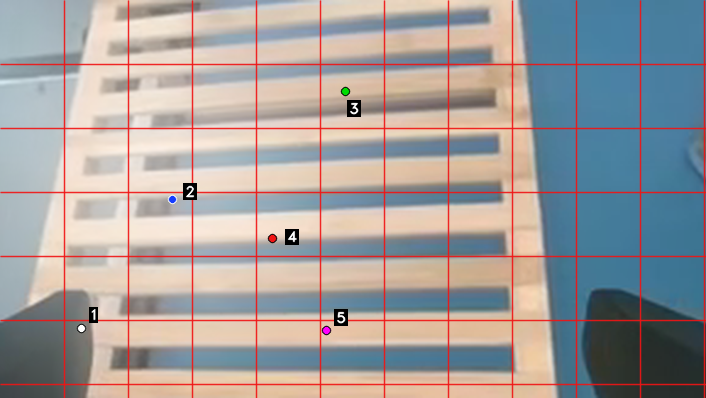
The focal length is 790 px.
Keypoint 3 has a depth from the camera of 16.8 inches.
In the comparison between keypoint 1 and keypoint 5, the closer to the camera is keypoint 1.
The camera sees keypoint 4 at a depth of 15.4 inches.
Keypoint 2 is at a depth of 16.3 inches.
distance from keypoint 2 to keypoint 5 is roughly 4.5 inches
